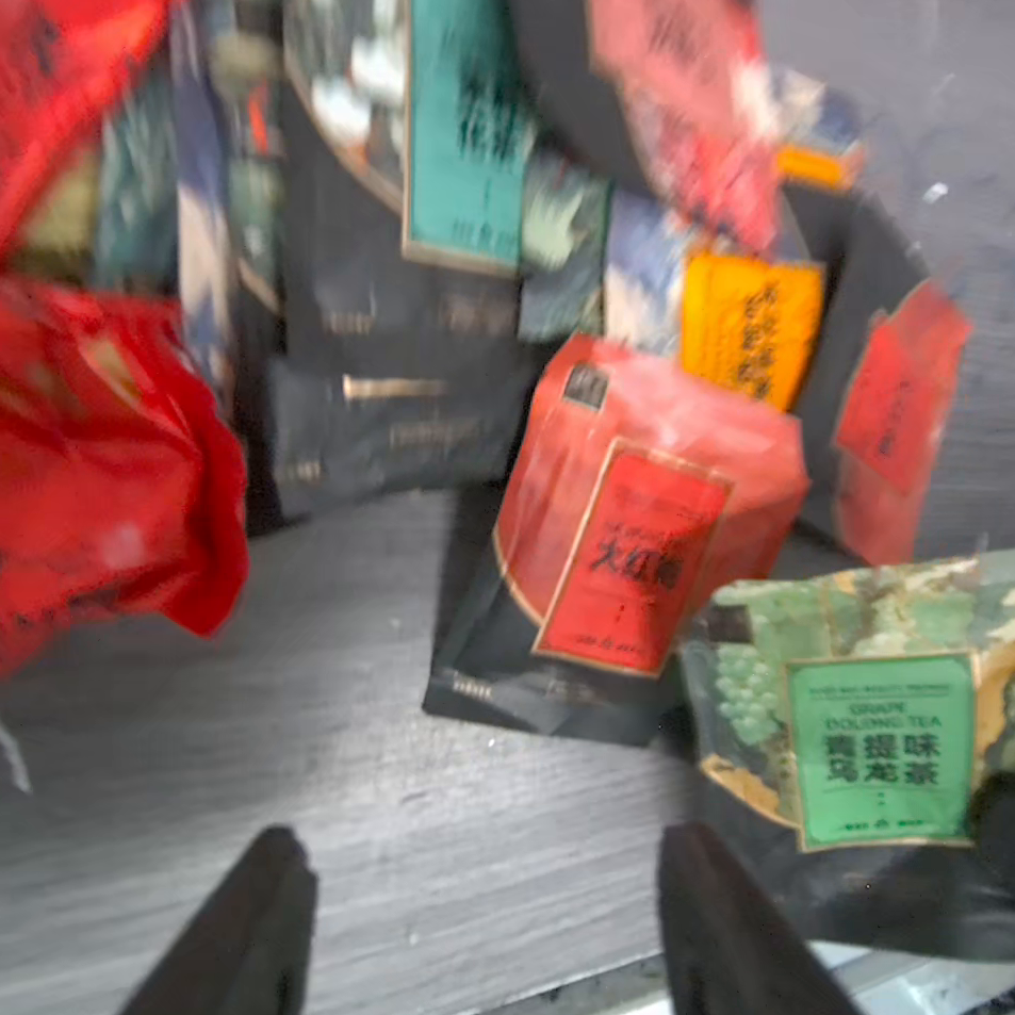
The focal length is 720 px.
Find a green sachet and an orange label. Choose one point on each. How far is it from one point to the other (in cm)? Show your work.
Green sachet: pixel (869, 693), depth ≈ 14.6 cm
Orange label: pixel (656, 507), depth ≈ 16.3 cm
Difference across the image ≈ 5.2 cm
Depth difference = 16.3 - 14.6 = 1.7 cm
Distance = √(difference across the image² + depth difference²) = √(5.2² + 1.7²) = 5.5 cm
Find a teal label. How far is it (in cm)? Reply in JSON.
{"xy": [471, 121], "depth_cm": 13.1}
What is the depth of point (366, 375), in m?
0.126
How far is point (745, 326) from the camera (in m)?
0.169
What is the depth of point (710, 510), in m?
0.169
